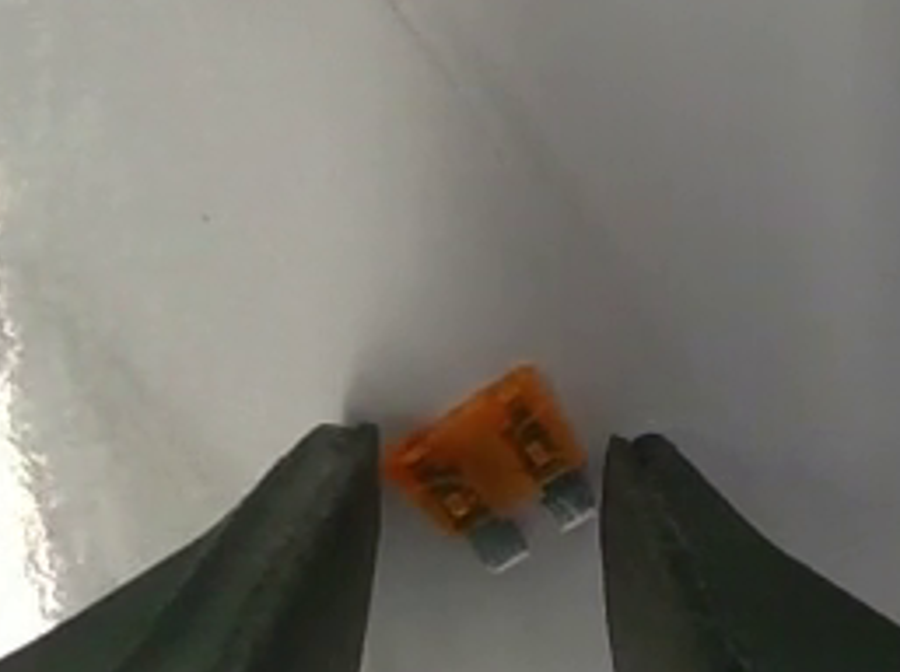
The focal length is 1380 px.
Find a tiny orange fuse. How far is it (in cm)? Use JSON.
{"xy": [499, 449], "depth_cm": 15.0}
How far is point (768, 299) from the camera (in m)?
0.149
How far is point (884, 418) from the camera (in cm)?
15.4
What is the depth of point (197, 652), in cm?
8.4
